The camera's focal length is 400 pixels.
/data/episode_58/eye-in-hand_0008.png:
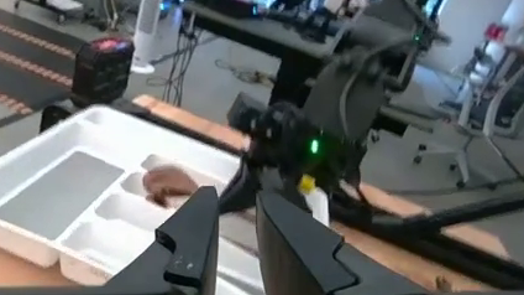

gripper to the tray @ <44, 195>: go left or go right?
left

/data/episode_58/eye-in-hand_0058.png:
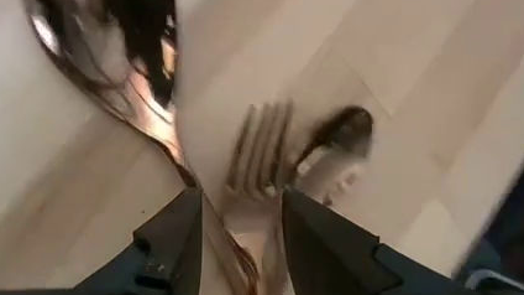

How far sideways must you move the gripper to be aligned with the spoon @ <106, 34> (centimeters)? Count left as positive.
4.1

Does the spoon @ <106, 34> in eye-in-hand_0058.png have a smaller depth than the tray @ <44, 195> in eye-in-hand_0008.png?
Yes.

